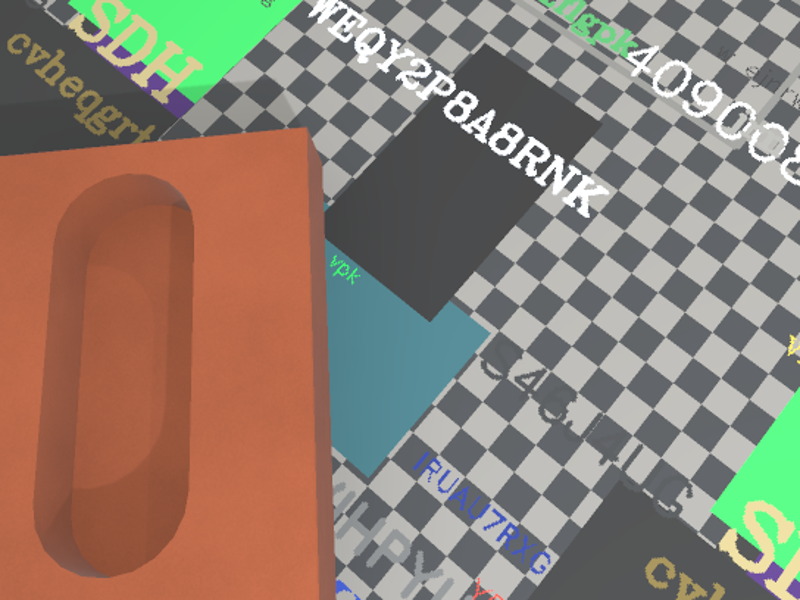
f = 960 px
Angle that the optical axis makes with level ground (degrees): 71
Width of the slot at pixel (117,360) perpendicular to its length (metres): 0.045
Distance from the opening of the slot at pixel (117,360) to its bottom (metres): 0.025
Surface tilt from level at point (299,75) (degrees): 0
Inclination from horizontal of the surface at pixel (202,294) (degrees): 0
